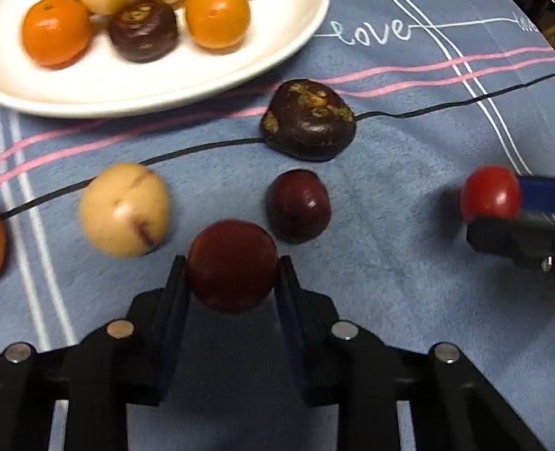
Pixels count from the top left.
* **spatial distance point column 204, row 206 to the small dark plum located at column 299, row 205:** 4.5 cm
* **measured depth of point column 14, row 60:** 14.7 cm
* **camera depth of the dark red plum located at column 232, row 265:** 10.6 cm
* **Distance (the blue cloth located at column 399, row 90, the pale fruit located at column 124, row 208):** 17.6 cm
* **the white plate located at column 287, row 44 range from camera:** 15.1 cm
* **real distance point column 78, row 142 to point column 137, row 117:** 3.4 cm
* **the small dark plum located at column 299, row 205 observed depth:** 14.6 cm
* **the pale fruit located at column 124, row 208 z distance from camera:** 12.4 cm
